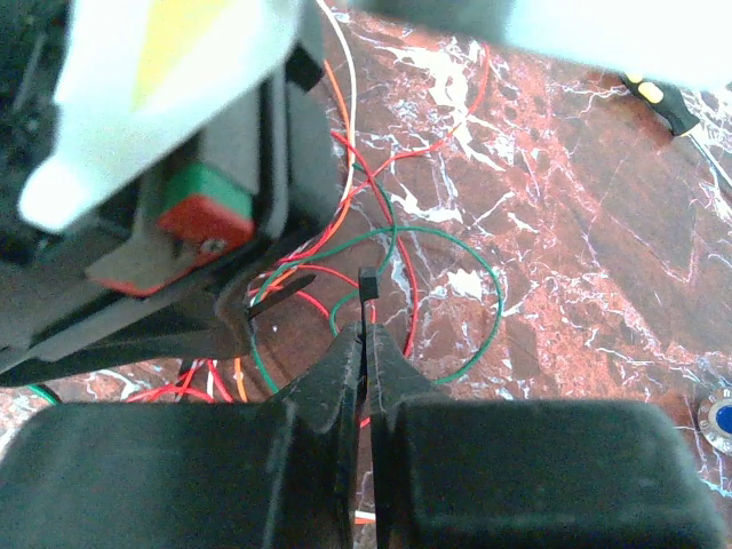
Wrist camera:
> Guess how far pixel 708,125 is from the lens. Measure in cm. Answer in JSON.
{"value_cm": 35.9}
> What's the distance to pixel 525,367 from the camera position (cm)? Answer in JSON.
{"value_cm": 23.3}
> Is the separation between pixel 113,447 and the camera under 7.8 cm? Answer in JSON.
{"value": true}
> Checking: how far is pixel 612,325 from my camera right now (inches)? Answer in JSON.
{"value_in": 10.4}
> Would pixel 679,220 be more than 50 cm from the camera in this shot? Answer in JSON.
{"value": false}
